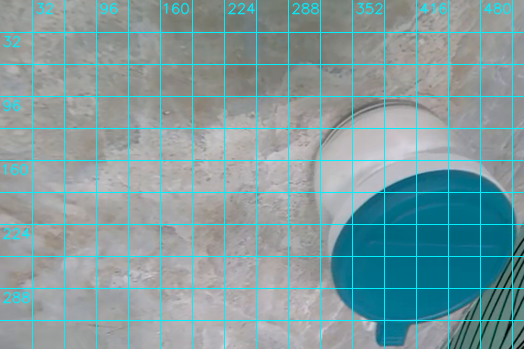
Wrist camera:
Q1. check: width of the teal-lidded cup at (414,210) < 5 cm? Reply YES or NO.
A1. NO

